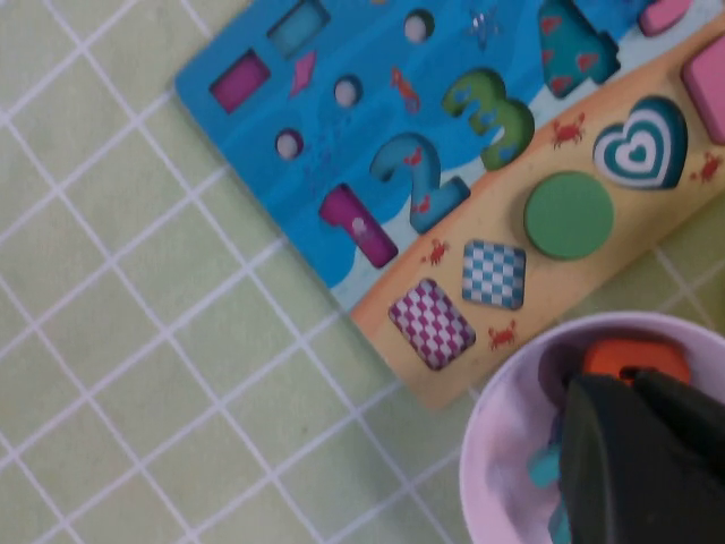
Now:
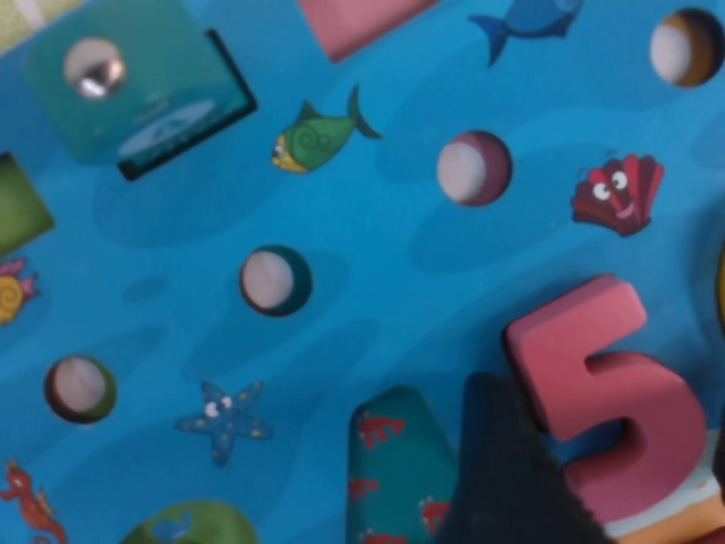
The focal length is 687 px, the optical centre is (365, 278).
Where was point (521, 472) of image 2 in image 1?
on the gripper
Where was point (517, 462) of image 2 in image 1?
on the gripper
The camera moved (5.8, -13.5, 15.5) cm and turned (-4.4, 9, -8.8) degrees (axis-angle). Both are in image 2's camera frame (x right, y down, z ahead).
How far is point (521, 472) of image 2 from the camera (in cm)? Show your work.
In image 1: it moves with the camera, so can't triangulate
Depth ≈ 8.0 cm
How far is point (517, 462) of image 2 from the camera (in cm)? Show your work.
In image 1: it moves with the camera, so can't triangulate
Depth ≈ 8.2 cm
